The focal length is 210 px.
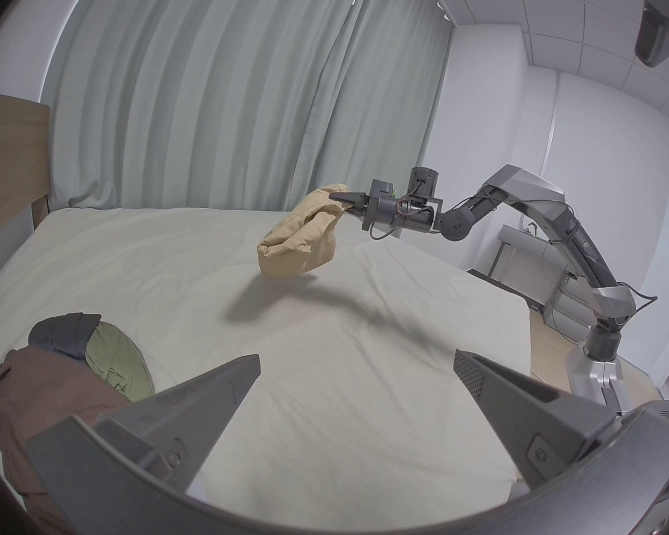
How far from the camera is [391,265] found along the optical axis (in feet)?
2.841

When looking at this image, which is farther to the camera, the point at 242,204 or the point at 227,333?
the point at 242,204

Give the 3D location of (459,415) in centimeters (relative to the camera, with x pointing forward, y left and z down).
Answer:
(28.8, -21.4, 27.0)

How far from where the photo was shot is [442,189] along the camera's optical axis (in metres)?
1.903

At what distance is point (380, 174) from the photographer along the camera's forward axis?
1701 millimetres

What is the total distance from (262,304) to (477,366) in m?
0.452

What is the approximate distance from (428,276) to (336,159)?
105.4 cm

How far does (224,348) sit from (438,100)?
8.535 ft

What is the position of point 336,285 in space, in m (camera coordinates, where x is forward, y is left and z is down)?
(0.618, -0.004, 0.052)

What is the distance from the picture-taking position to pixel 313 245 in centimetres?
33.3

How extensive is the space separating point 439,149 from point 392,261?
1.693m

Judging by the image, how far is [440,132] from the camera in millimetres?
1746

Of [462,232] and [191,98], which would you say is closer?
[462,232]

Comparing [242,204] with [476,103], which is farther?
[476,103]

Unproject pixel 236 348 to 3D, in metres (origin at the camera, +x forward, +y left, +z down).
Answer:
(0.339, 0.172, 0.142)

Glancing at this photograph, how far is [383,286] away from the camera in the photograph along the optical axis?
669mm

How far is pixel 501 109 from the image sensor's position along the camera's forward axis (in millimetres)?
1336

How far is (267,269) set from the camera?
0.332m

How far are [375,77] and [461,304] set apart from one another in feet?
5.453

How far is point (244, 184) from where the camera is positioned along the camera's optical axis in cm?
110.5

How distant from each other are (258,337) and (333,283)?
29.8 cm

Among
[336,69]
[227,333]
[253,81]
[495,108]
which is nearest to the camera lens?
[227,333]

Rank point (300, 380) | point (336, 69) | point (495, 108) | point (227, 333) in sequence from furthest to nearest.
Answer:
point (495, 108), point (336, 69), point (227, 333), point (300, 380)
